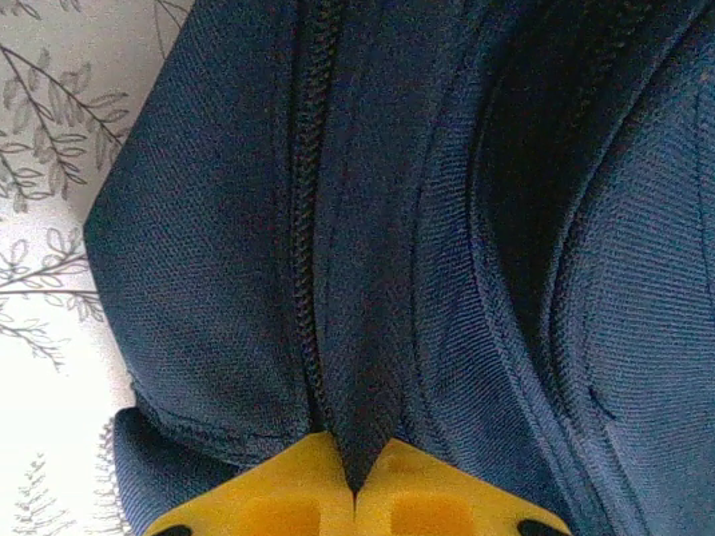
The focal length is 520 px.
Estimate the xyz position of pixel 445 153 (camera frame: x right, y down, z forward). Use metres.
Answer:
(0.019, -0.024, 0.111)

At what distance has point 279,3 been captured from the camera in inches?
3.99

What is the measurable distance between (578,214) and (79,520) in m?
0.15

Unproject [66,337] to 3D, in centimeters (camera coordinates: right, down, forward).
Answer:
(-7.1, 1.7, 12.4)

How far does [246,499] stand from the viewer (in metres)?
0.07

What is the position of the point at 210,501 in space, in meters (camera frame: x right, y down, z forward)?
(-0.020, 0.031, 0.069)

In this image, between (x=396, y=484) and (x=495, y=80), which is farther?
(x=495, y=80)

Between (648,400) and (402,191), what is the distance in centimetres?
9.2

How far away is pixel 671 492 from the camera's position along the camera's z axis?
0.15m

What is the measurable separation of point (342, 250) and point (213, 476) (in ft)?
0.22

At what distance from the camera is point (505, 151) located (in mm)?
120

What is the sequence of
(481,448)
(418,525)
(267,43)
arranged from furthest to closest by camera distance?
(481,448) → (267,43) → (418,525)

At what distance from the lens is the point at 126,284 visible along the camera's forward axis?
11.4 centimetres

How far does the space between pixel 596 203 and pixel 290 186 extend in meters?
0.07

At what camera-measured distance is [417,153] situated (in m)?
0.10

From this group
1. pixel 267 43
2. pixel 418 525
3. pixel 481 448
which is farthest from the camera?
pixel 481 448

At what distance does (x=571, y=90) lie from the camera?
0.11 metres

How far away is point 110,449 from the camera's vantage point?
0.458ft

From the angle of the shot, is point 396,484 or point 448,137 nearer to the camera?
point 396,484

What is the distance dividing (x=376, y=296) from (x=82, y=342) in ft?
0.26

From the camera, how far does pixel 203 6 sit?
104mm

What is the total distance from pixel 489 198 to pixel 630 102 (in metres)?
0.03
